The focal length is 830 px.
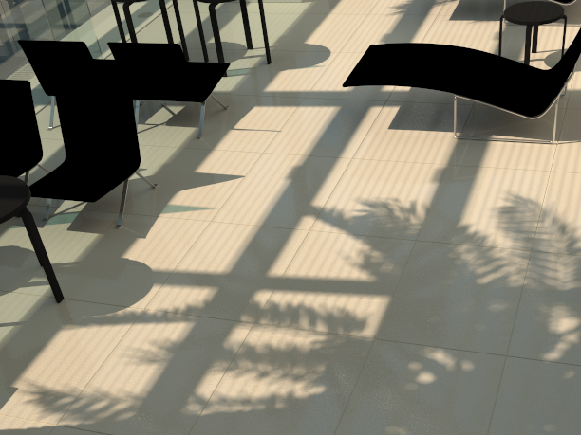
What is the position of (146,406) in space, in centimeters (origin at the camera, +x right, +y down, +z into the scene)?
(-86, 112, 487)

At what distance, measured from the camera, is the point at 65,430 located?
15.7 feet

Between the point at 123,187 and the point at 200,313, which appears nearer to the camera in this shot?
the point at 200,313

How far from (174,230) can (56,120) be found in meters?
2.71

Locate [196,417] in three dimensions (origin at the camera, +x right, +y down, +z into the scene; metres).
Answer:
(-0.55, 1.16, 4.73)

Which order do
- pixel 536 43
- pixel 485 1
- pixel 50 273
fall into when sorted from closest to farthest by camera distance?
1. pixel 50 273
2. pixel 536 43
3. pixel 485 1

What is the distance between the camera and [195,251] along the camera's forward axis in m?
6.26

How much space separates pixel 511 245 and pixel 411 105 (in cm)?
248

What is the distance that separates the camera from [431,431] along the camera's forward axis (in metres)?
4.40

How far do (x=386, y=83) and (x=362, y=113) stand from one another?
0.72 meters

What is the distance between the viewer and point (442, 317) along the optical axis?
523cm

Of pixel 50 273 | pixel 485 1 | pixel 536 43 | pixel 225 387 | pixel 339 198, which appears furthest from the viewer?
pixel 485 1

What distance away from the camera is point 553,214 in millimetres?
6095

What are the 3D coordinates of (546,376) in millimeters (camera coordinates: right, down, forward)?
(1481, 911, 4655)

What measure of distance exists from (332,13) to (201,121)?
10.3 feet

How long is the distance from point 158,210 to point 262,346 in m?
2.05

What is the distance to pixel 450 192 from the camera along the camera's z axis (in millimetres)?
6531

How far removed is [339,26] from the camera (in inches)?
392

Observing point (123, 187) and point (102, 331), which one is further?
point (123, 187)

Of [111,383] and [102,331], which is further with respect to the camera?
[102,331]

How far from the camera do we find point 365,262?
586 cm

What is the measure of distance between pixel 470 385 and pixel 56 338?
2.75m

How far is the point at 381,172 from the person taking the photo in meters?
6.95
